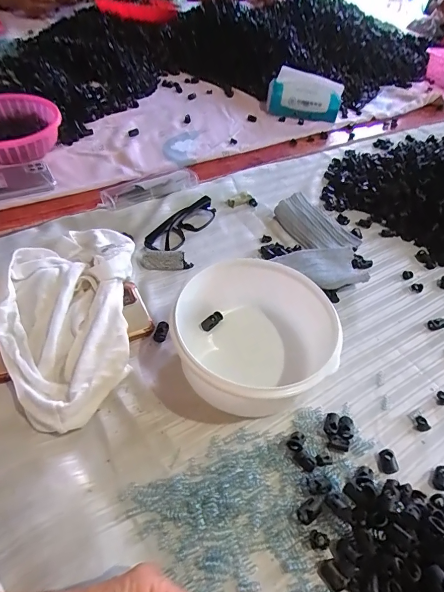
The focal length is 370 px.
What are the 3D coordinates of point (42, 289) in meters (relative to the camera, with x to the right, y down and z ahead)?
(-0.203, -0.007, 0.420)

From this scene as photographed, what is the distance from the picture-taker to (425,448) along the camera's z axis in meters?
0.364

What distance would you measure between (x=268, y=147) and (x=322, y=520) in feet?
2.376

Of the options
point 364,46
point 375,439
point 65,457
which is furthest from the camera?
point 364,46

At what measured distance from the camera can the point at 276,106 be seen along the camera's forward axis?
87.4 cm

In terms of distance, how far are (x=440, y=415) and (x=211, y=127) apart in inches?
29.05

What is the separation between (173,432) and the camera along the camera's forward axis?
35.7cm

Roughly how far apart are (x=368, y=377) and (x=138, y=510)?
268mm

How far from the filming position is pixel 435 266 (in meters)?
0.544

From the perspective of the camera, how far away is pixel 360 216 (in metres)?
0.616

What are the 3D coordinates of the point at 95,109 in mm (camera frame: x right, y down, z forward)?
(-340, -500, 1001)

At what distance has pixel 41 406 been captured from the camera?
1.078 feet

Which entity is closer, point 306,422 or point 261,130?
point 306,422

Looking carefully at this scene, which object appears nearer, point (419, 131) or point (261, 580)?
point (261, 580)

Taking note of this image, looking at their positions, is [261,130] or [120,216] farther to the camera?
[261,130]

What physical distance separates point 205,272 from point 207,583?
27.0 cm

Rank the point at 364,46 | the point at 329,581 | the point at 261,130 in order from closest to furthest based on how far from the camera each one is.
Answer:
the point at 329,581 → the point at 261,130 → the point at 364,46

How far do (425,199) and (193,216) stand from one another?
1.204 ft

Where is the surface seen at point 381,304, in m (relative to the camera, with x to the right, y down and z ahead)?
(0.209, 0.012, 0.490)

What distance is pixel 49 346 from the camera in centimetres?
37.4

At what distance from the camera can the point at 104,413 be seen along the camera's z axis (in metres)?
0.365

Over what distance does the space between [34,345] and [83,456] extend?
150 millimetres

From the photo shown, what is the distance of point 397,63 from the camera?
3.577 ft
